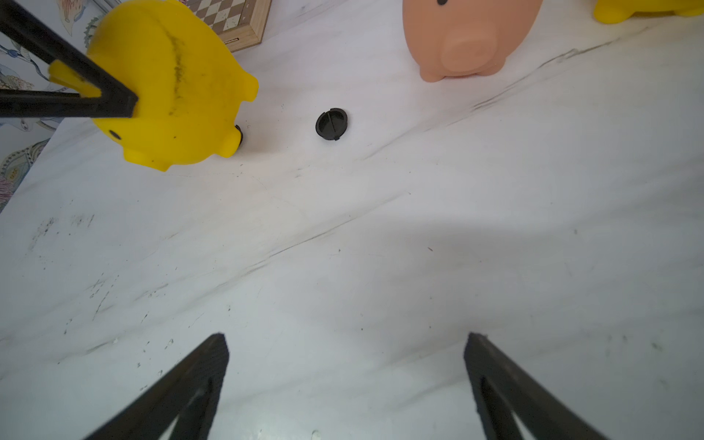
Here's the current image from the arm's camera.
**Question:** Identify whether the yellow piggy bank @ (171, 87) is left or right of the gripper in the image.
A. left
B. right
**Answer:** A

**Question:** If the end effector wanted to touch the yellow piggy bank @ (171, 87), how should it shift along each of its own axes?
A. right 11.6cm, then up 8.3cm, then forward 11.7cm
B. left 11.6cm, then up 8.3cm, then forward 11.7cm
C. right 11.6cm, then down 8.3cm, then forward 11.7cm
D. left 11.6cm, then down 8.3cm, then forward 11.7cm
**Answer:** B

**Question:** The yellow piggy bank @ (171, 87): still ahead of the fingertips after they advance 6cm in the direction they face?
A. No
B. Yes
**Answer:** B

